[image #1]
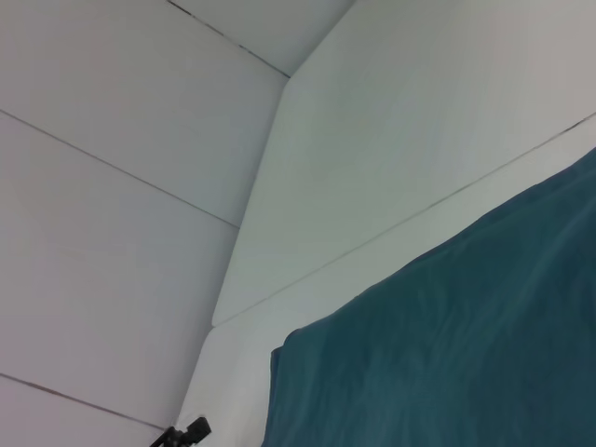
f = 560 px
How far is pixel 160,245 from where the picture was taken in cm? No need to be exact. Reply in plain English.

The camera depth at pixel 160,245 is 98 cm.

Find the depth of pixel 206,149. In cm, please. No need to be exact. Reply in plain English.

The depth of pixel 206,149 is 107 cm.

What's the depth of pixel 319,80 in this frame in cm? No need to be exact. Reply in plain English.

In camera coordinates, pixel 319,80 has a depth of 101 cm.

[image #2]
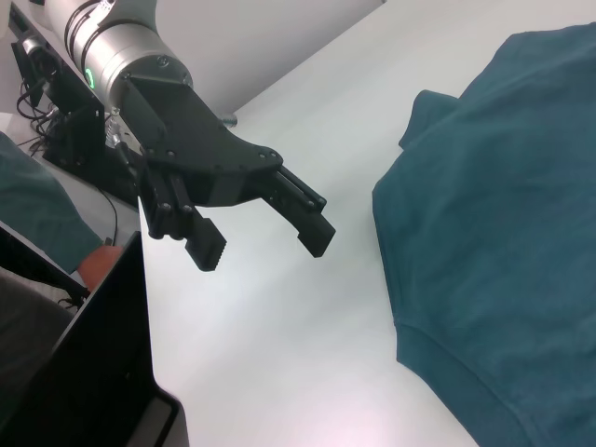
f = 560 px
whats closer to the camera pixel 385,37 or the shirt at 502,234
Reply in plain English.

Between pixel 385,37 and the shirt at 502,234, the one that comes first in depth is the shirt at 502,234.

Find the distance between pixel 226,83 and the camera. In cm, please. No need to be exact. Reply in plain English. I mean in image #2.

From where the picture was taken, pixel 226,83 is about 77 cm away.

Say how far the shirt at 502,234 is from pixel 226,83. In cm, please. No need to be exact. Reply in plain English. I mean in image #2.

The estimated distance from pixel 226,83 to the shirt at 502,234 is 51 cm.

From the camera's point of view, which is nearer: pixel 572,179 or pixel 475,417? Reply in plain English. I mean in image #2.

Looking at pixel 572,179 and pixel 475,417, the camera sits closer to pixel 475,417.

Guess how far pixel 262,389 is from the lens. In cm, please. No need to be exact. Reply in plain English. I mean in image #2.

The distance from the camera to pixel 262,389 is 39 cm.

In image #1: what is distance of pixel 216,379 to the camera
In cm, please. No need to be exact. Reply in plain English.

The camera is separated from pixel 216,379 by 80 cm.

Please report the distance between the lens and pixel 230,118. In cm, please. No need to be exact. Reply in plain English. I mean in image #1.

The camera is separated from pixel 230,118 by 111 cm.

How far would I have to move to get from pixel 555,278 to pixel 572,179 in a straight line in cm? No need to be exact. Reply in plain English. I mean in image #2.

A string stretched from pixel 555,278 to pixel 572,179 would measure 8 cm.

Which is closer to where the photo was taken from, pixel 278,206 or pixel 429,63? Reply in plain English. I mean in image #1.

Looking at pixel 278,206 and pixel 429,63, the camera sits closer to pixel 429,63.

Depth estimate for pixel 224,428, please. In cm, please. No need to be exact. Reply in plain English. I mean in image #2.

The estimated depth of pixel 224,428 from the camera is 38 cm.

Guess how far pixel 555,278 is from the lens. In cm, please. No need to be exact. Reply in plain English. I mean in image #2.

The z-distance from the camera to pixel 555,278 is 32 cm.

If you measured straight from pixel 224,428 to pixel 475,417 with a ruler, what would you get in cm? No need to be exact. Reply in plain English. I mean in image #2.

Pixel 475,417 lies at a distance from pixel 224,428 of about 17 cm.

